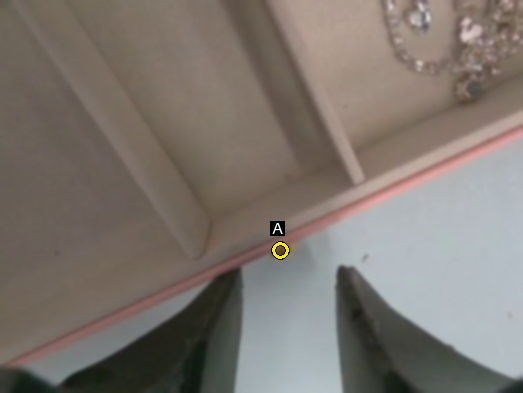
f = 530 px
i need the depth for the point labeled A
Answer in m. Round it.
0.14 metres
